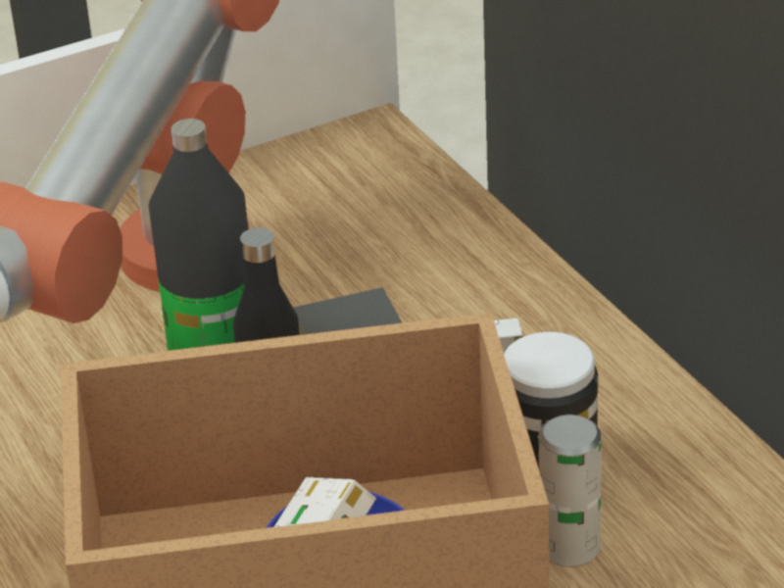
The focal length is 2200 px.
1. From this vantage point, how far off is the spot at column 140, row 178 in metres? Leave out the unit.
2.25
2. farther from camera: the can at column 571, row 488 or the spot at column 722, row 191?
spot at column 722, row 191
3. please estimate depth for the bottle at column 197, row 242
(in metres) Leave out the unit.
1.97
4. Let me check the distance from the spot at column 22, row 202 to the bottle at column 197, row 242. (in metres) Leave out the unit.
0.17
